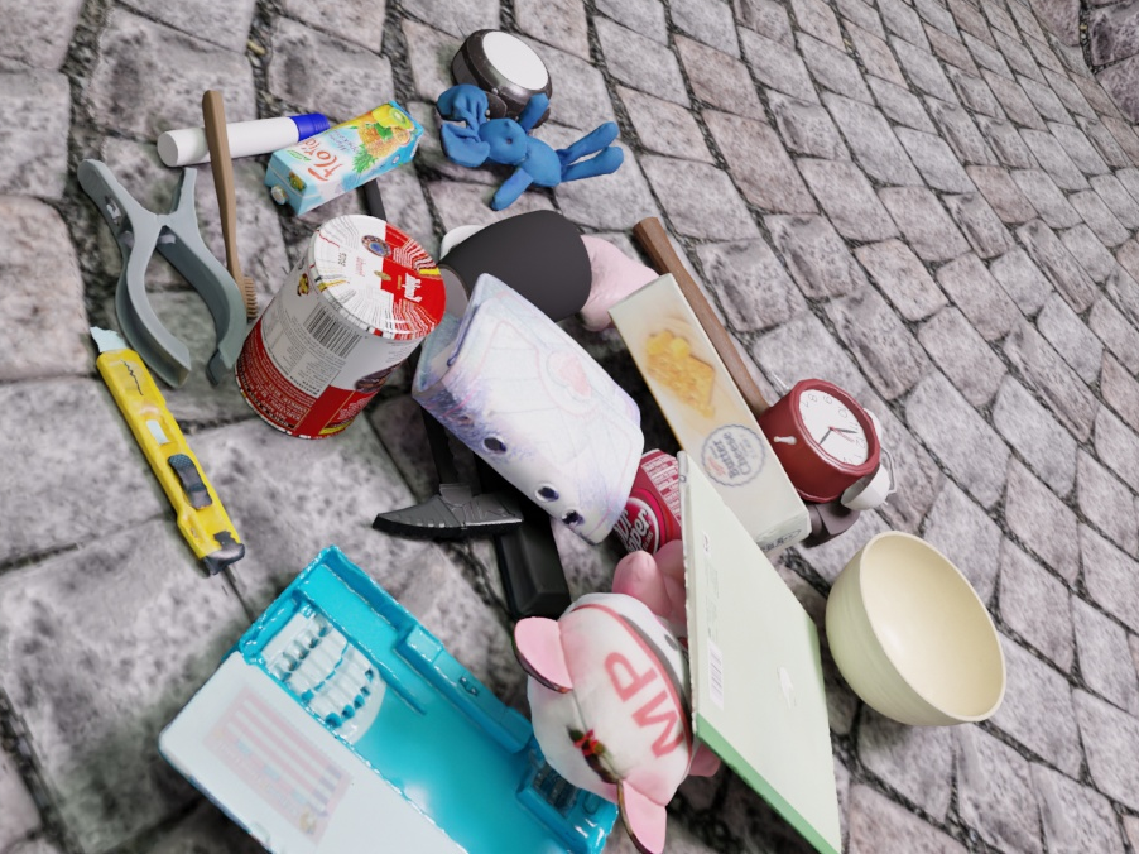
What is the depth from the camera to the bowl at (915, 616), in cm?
88.1
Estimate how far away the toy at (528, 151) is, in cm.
96.5
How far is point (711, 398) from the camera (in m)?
0.842
